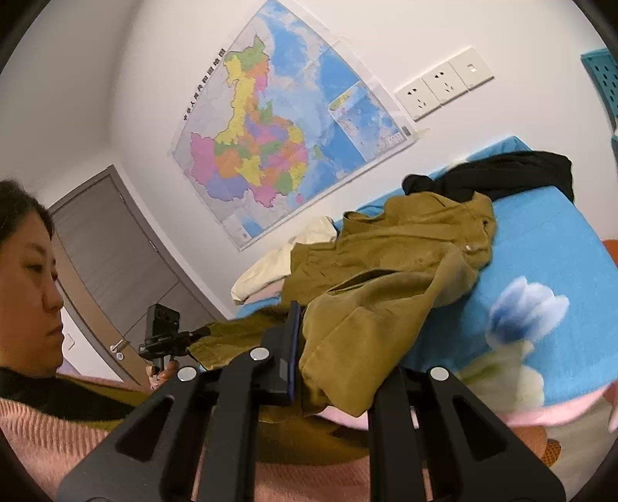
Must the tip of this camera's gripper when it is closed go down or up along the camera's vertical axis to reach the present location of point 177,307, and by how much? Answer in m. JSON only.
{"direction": "down", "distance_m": 0.382}

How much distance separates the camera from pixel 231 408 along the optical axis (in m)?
0.052

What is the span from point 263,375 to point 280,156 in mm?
760

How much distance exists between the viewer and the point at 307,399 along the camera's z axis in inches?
3.00

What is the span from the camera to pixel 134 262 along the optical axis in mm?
1390

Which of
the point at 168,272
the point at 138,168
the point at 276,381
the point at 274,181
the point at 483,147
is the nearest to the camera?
the point at 276,381

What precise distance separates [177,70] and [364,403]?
45.31 inches

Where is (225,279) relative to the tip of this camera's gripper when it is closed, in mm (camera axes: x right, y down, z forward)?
(-538, 147, 1311)

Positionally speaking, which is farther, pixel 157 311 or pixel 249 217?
pixel 249 217

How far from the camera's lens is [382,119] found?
0.529 metres

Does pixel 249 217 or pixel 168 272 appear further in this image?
pixel 168 272

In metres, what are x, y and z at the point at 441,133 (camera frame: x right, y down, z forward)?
(0.328, -0.291, 0.476)

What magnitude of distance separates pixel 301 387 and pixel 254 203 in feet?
2.970

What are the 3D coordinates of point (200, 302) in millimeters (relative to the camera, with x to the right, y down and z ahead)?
(-841, 402, 1660)

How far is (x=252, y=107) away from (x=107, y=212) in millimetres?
1505

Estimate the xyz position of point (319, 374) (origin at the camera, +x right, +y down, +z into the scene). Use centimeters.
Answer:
(0.3, 4.3, 7.4)

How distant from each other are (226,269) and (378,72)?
125.1 centimetres

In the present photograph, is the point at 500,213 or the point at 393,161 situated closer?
the point at 500,213

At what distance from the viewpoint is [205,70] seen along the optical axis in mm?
623

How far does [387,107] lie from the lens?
1.647ft

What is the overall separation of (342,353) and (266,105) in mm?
760

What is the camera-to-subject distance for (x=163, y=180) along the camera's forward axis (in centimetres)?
114.6

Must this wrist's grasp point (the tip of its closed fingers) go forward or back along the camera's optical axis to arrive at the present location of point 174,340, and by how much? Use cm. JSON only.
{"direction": "forward", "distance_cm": 18.4}

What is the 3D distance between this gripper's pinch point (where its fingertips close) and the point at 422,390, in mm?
75

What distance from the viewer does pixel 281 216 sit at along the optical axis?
0.901 m

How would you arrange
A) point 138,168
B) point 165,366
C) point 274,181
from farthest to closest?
point 138,168 → point 274,181 → point 165,366

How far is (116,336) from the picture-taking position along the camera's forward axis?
1.153m
